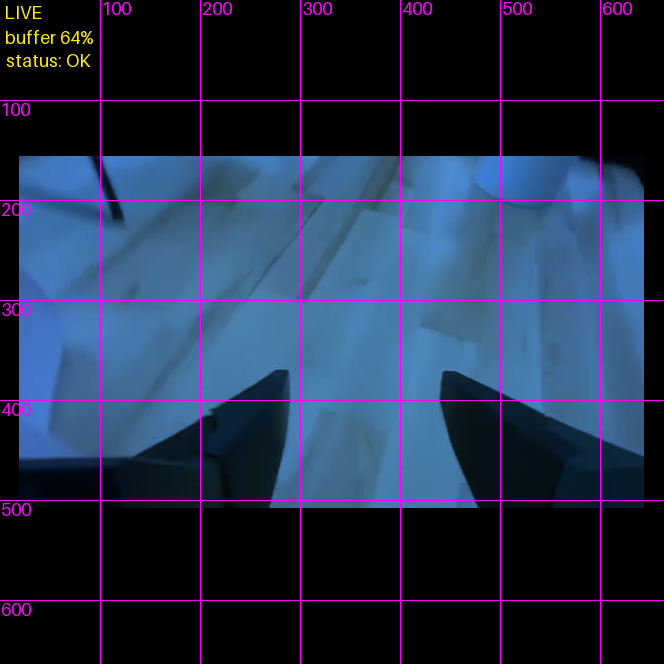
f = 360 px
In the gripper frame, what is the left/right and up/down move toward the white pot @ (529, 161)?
right: 0.200 m, then up: 0.089 m
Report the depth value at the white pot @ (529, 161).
about 0.382 m
